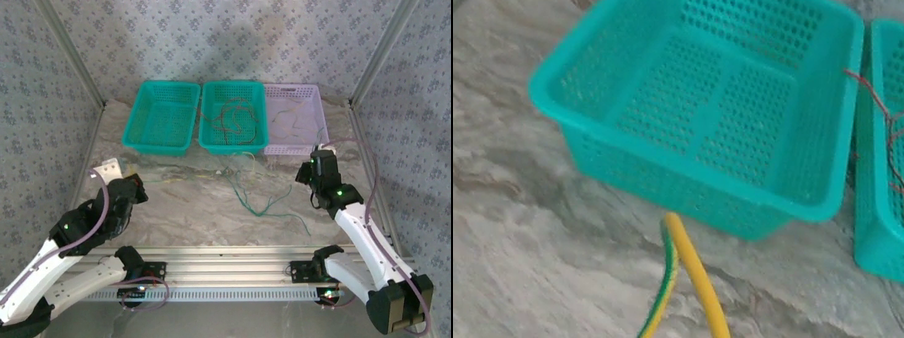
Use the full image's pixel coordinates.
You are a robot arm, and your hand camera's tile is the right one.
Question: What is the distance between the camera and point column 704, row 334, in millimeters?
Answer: 394 mm.

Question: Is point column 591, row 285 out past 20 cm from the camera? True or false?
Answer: True.

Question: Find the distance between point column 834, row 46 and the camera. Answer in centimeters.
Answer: 59.1 cm.

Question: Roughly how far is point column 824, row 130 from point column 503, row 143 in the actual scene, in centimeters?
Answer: 30.9 cm.

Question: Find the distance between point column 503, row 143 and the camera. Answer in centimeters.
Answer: 47.8 cm.

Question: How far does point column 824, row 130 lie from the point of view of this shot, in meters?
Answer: 0.471 m.

